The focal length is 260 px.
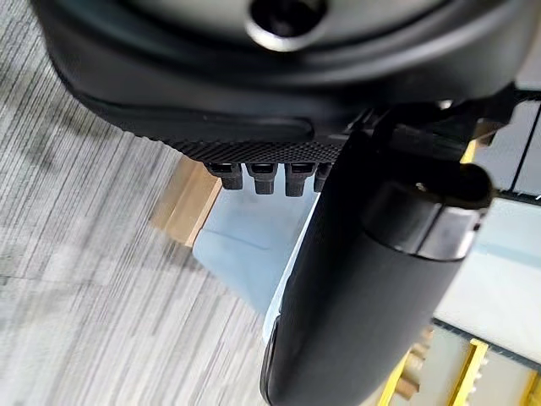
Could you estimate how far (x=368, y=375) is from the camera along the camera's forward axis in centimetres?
8.7

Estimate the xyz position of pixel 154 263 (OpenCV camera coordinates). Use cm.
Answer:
(-39.1, 15.2, 78.0)

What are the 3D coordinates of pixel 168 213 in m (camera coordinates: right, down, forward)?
(-0.309, 0.000, 0.692)

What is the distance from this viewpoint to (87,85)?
0.056 m

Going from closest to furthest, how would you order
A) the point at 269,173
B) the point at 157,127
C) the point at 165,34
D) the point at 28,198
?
the point at 165,34, the point at 157,127, the point at 269,173, the point at 28,198

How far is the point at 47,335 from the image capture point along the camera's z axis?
614 mm

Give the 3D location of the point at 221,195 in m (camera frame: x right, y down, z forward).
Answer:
(-0.148, -0.043, 0.620)

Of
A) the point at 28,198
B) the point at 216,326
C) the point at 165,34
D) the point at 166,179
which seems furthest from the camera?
the point at 216,326

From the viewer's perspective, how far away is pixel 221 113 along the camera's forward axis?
0.061m

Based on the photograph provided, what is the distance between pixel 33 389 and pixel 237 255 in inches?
25.17

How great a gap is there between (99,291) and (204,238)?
340 millimetres

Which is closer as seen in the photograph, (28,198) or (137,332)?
(28,198)

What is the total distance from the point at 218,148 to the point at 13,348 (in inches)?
32.25

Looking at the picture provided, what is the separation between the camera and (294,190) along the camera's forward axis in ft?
0.541

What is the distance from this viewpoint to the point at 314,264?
0.277 ft

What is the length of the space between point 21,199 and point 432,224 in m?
0.707

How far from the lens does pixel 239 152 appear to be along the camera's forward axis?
95 mm

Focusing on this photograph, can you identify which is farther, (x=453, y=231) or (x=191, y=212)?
(x=191, y=212)

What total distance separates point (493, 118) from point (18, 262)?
2.537ft

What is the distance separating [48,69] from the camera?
0.478m

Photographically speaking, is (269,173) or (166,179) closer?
(269,173)

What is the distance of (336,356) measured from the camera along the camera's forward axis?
84 millimetres

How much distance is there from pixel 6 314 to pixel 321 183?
76.0 centimetres
